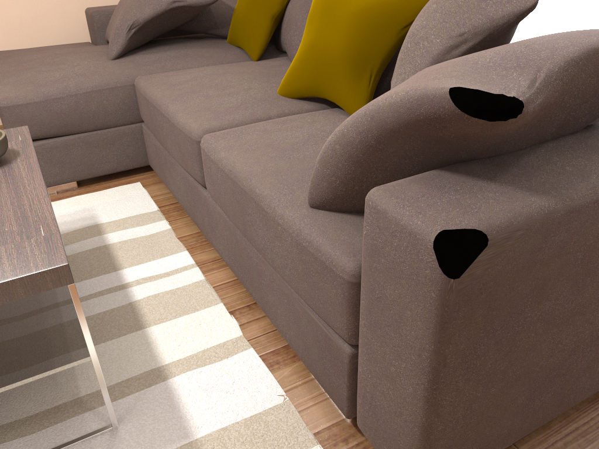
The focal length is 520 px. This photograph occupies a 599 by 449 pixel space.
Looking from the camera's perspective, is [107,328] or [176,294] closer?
[107,328]

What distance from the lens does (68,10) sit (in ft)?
12.1

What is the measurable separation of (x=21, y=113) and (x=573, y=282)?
8.09 ft

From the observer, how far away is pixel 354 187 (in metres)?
1.25

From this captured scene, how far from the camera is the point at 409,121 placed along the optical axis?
982mm

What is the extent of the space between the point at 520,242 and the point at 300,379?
2.93 feet

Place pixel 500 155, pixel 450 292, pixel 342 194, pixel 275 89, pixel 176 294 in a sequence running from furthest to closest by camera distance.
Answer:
pixel 275 89, pixel 176 294, pixel 342 194, pixel 500 155, pixel 450 292

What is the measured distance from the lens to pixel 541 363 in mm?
1159

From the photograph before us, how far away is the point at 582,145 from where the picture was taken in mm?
1155

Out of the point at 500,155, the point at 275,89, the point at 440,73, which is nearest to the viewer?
the point at 440,73

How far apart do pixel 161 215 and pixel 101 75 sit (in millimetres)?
821

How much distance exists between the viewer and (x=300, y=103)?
2.16m

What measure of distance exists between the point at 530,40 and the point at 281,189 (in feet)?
2.36

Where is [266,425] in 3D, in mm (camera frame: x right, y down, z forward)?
(-92, 559, 1443)

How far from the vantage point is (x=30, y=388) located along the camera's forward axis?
158 cm

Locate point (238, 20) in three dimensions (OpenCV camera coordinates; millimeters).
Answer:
(-348, -1175, 2981)

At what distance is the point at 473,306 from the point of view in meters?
0.92

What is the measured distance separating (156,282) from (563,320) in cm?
146

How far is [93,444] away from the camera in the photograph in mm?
1398

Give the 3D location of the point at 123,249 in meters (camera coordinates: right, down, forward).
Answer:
(-0.77, 0.11, 2.25)

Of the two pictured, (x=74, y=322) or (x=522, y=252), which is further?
(x=74, y=322)

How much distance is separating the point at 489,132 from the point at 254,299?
112 cm
